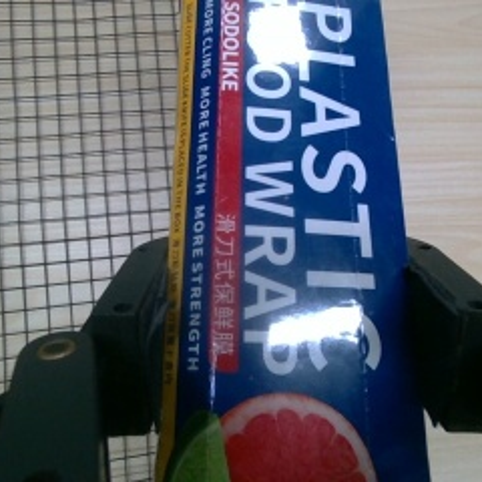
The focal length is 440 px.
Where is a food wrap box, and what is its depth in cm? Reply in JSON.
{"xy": [290, 406], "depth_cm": 7.6}
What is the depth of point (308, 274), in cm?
8.5
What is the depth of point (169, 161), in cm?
27.6
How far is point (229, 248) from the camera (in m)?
0.082
